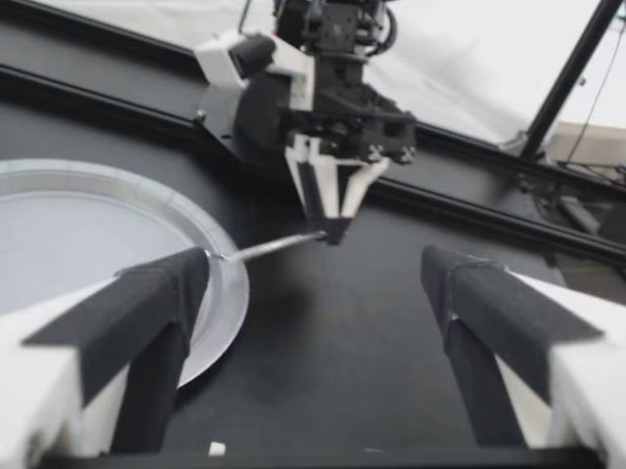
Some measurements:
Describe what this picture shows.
A robot arm across a black table holds a thin, light-coloured object beside a round silvery plate, seen between the black and white fingers of a nearer gripper.
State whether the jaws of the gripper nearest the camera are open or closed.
Open
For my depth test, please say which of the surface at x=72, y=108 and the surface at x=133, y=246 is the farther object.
The surface at x=72, y=108.
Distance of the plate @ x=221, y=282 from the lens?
Approximately 486 millimeters.
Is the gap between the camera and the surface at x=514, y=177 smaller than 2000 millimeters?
Yes.
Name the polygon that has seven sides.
Heptagon
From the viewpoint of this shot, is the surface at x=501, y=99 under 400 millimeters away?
No.
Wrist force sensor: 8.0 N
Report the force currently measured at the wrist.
The wrist force sensor reads 8.0 N.
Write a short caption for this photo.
Robot arm at a dark table
